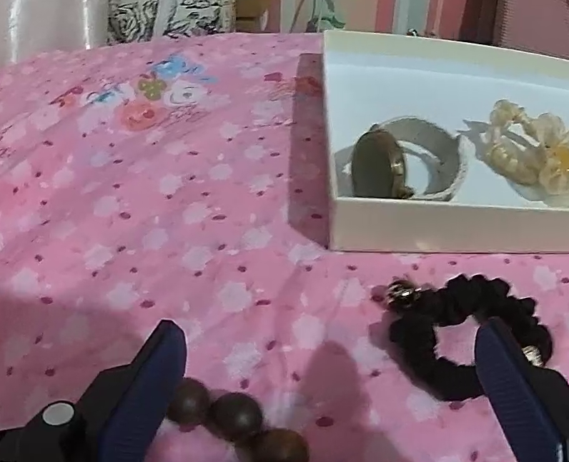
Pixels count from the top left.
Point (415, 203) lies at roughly 7.5 inches from the camera.
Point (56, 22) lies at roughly 18.1 inches from the camera.
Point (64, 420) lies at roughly 2.8 inches from the camera.
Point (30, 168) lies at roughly 9.3 inches from the camera.
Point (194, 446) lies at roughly 5.6 inches from the camera.
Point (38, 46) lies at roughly 18.3 inches from the camera.
